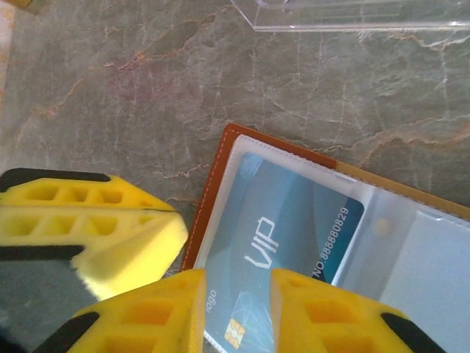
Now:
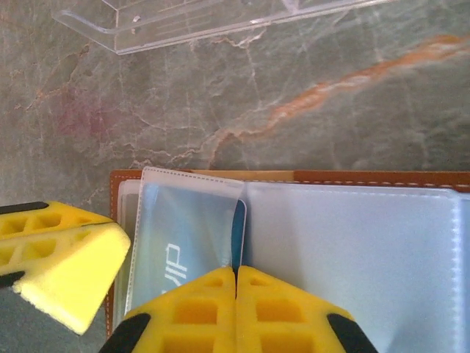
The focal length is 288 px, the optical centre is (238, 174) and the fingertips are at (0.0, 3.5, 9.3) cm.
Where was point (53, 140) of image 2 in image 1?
[149, 105]
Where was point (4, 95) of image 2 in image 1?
[94, 50]
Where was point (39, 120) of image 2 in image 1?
[134, 82]
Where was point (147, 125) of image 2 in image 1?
[281, 110]
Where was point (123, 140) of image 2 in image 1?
[245, 120]
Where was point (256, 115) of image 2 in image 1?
[439, 125]
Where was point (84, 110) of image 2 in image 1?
[197, 81]
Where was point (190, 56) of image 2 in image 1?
[356, 48]
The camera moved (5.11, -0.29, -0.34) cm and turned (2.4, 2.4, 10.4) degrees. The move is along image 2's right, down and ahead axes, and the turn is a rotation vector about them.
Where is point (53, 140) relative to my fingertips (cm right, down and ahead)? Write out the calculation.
In image 1: (149, 105)
Lens distortion: small
Corrected for the turn = (149, 105) rotated by (-2.4, -2.4, -10.4) degrees = (126, 135)
Parallax in x = 126 - 53 = 73 px
Pixels from centre = 126 - 238 = -112 px
Depth = (focal length · move right - pixels from centre · move ahead) / parallax = (288 · 5.11 - (-112) · (-0.34)) / 73 = (1471.68 - 38.08) / 73 = 1433.6 / 73 = 19.6 cm
Right of the camera = (x - centre x) · depth / focal length = (53 - 238) · 19.6 / 288 = -12.6 cm
Down from the camera = (y - centre y) · depth / focal length = (140 - 174) · 19.6 / 288 = -2.3 cm
From the fingertips = (right, down, depth) - fingertips = (-12.6, -2.3, 19.6) - (0.0, 3.5, 9.3) = (-12.6, -5.8, 10.3) cm
If I closed now, would that point be between the fingertips? no
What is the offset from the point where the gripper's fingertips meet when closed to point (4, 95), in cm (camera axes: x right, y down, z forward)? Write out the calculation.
In image 1: (94, 50)
Lens distortion: small
Corrected for the turn = (94, 50) rotated by (-2.4, -2.4, -10.4) degrees = (62, 90)
Parallax in x = 62 - 4 = 58 px
Pixels from centre = 62 - 238 = -176 px
Depth = (focal length · move right - pixels from centre · move ahead) / parallax = (288 · 5.11 - (-176) · (-0.34)) / 58 = (1471.68 - 59.84) / 58 = 1411.84 / 58 = 24.3 cm
Right of the camera ≈ -19.9 cm
Down from the camera ≈ -6.7 cm
From the fingertips = (right, down, depth) - fingertips = (-19.9, -6.7, 24.3) - (0.0, 3.5, 9.3) = (-19.9, -10.2, 15.0) cm
If I closed now, would that point be between the fingertips? no
